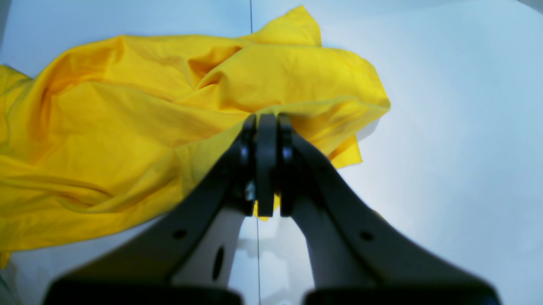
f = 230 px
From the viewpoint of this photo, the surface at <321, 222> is 2.8 inches away.
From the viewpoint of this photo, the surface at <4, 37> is 12.1 inches away.
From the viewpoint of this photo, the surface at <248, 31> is 11.1 inches away.
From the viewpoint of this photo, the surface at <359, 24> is 10.9 inches away.
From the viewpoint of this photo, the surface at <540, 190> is 9.9 inches away.
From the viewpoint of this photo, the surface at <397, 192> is 10.8 inches away.
